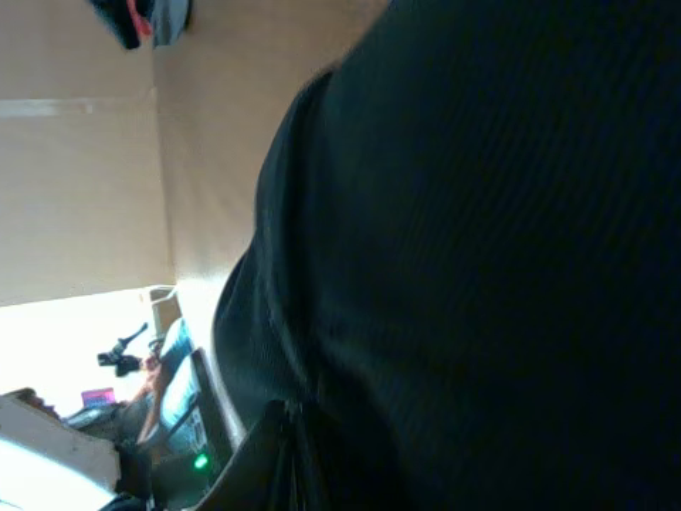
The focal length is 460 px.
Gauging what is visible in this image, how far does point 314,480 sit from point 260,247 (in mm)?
70

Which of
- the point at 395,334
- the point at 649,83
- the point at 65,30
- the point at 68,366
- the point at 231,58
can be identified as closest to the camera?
the point at 649,83

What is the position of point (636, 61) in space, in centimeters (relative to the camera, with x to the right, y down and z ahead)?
(4.5, -3.0, 7.5)

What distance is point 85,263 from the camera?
0.899 metres

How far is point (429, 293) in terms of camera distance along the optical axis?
0.308ft

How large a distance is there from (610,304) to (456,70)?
0.170 feet

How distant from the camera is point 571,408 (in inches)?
3.19

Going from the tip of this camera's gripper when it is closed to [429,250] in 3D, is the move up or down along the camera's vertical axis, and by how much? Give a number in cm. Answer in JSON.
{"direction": "up", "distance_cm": 3.6}

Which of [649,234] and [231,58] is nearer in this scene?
[649,234]

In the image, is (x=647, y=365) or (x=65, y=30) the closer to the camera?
(x=647, y=365)

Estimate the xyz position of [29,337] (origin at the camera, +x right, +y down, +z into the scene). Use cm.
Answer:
(-140.3, 36.9, 193.2)

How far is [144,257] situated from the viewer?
950mm

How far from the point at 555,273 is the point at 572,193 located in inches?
0.53

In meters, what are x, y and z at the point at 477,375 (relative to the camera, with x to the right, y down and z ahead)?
(0.025, 0.022, 0.088)

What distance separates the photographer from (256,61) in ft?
0.881

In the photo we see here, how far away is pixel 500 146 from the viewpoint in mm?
87

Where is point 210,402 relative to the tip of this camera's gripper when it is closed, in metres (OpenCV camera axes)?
(-0.163, 0.161, 0.503)

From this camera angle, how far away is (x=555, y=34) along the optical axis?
0.082 metres

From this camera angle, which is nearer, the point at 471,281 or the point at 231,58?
the point at 471,281

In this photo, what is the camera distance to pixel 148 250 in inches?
37.28

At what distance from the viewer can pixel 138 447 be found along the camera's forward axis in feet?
1.671

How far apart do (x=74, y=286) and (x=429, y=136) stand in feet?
3.273

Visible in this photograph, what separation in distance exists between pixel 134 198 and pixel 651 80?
938 mm

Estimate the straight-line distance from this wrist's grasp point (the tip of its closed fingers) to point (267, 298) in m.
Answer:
0.034

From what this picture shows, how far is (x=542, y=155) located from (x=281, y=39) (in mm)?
183

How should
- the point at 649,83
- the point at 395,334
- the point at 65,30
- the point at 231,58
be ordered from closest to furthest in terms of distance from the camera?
the point at 649,83, the point at 395,334, the point at 231,58, the point at 65,30

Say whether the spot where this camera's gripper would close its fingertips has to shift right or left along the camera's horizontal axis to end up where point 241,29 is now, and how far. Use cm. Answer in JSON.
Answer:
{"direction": "left", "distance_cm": 5.2}
